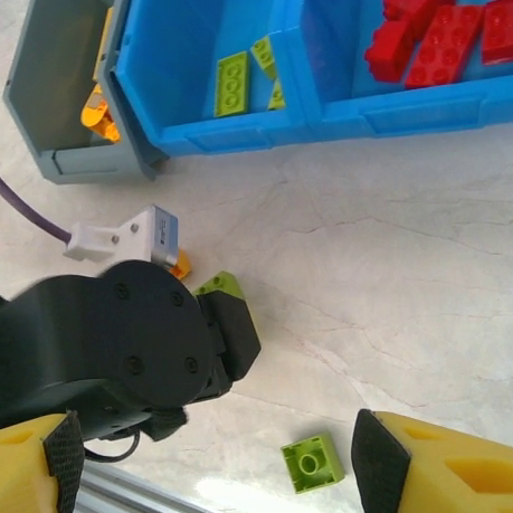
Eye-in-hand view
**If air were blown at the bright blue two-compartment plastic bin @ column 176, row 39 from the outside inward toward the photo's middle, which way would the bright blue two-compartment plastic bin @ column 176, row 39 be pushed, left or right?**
Right.

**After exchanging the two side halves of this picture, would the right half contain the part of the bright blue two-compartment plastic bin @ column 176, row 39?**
Yes.

